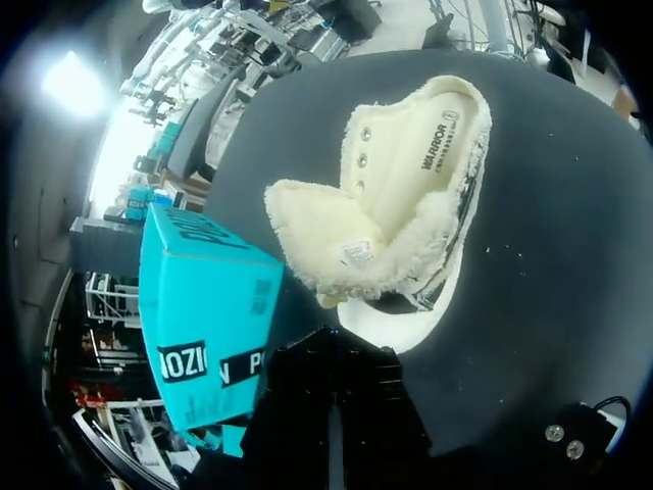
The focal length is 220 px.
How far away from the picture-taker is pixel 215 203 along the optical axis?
448mm

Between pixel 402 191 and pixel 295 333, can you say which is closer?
pixel 402 191

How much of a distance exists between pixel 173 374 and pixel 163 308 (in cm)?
8.9

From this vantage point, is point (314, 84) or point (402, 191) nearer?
point (402, 191)

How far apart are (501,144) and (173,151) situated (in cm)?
211.3

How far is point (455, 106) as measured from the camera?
5.63 inches

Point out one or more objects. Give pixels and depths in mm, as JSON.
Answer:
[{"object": "shoe", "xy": [408, 195], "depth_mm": 171}]

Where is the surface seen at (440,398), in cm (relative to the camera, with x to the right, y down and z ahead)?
(10.0, 13.7, 14.9)

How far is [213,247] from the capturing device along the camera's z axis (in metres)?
0.22

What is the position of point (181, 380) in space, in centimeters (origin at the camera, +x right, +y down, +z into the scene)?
(-18.1, 15.3, 17.4)

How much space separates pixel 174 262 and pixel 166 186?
1618 mm

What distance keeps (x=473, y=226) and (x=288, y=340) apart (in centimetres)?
25.0

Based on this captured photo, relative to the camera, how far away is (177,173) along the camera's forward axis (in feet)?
3.10

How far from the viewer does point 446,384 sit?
0.490ft

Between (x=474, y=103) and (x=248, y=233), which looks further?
(x=248, y=233)

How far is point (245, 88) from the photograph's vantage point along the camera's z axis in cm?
87.7

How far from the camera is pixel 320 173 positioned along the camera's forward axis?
266 millimetres

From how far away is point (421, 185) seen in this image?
16.7 cm
